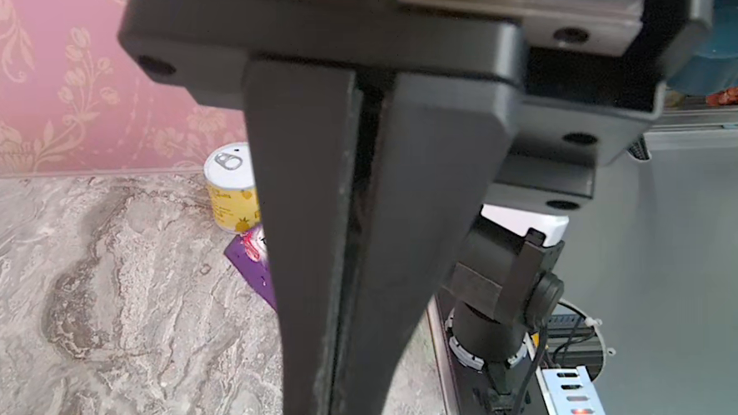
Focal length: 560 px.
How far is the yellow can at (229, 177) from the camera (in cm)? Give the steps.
Physical span ~ 8.9 cm
Edges: (224, 146), (238, 232)
Span in the image = sqrt((238 - 224)**2 + (232 - 146)**2) = 87 px
Depth = focal length * physical span / span in the image = 560 * 8.9 / 87 = 57.3 cm
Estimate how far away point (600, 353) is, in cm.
50.2
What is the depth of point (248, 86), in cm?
9.4
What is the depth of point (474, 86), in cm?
8.8
